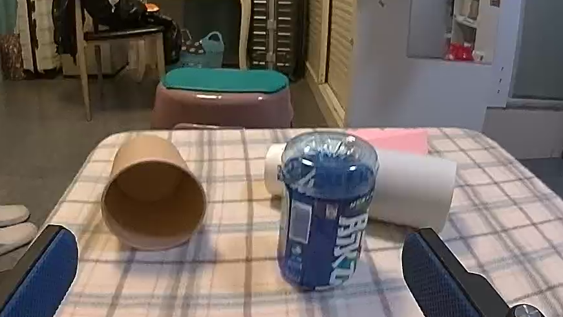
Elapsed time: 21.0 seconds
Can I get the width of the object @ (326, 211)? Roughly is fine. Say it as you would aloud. sixty-four millimetres
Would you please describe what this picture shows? A brown cup lying on its side, a blue-labelled bottle and a white cylinder sit on a covered table, with a stool, a chair and household items in the background.
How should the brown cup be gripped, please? Gently by its sides, without crushing it.
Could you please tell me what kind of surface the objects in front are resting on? They are resting on a table covered with a plaid cloth.
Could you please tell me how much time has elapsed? The elapsed time is 21.0 seconds.
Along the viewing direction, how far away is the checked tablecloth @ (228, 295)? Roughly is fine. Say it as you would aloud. two hundred eighty-three millimetres
